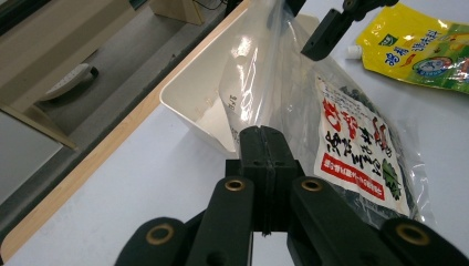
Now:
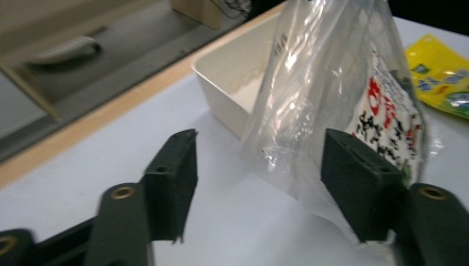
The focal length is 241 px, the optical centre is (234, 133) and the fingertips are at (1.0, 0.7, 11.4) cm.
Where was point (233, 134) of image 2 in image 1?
[215, 149]
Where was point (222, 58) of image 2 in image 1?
[189, 81]
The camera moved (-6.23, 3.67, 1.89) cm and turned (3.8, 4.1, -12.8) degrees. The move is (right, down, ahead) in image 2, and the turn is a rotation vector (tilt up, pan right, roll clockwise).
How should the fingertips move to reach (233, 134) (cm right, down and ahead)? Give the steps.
Match in image 1: (215, 149)
Lens distortion: small
Without the rotation = (215, 149) rotated by (-3.8, -4.1, 12.8) degrees = (193, 159)
Shift in x = 193 - 233 = -40 px
Pixels from centre = 193 - 234 = -41 px
Depth = (focal length * move right - pixels from centre * move ahead) / shift = (241 * (-6.23) - (-41) * 1.89) / (-40) = (-1501.43 - (-77.49)) / (-40) = -1423.94 / (-40) = 35.6 cm
Right of the camera = (x - centre x) * depth / focal length = (233 - 234) * 35.6 / 241 = -0.1 cm
Down from the camera = (y - centre y) * depth / focal length = (134 - 133) * 35.6 / 241 = 0.1 cm
Offset = (right, down, depth) - fingertips = (-0.1, 0.1, 35.6) - (1.0, 0.7, 11.4) = (-1.1, -0.6, 24.2) cm
Would the fingertips close on that exact spot? no
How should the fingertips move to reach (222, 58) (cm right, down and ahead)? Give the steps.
Match in image 1: (189, 81)
Lens distortion: small
Without the rotation = (189, 81) rotated by (-3.8, -4.1, 12.8) degrees = (183, 86)
Shift in x = 183 - 222 = -39 px
Pixels from centre = 183 - 234 = -51 px
Depth = (focal length * move right - pixels from centre * move ahead) / shift = (241 * (-6.23) - (-51) * 1.89) / (-39) = (-1501.43 - (-96.39)) / (-39) = -1405.04 / (-39) = 36.0 cm
Right of the camera = (x - centre x) * depth / focal length = (222 - 234) * 36.0 / 241 = -1.8 cm
Down from the camera = (y - centre y) * depth / focal length = (58 - 133) * 36.0 / 241 = -11.2 cm
Offset = (right, down, depth) - fingertips = (-1.8, -11.2, 36.0) - (1.0, 0.7, 11.4) = (-2.8, -11.9, 24.6) cm
Would the fingertips close on that exact spot? no
